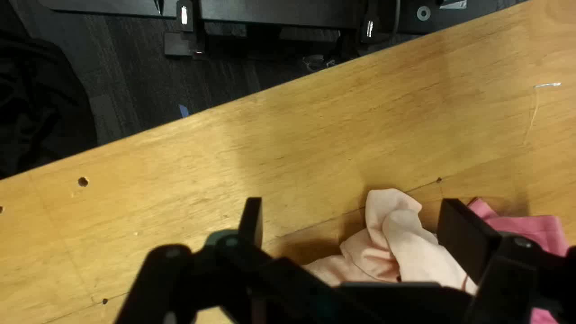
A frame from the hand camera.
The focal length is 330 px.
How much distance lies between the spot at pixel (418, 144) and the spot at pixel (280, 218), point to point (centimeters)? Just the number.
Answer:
16.0
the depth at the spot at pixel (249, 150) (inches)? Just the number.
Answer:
12.7
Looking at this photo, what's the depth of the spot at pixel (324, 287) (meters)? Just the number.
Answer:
0.087
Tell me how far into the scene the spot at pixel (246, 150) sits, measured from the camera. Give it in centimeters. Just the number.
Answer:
32.1
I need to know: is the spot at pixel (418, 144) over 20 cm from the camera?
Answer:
Yep
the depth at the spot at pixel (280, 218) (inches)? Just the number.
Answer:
13.2
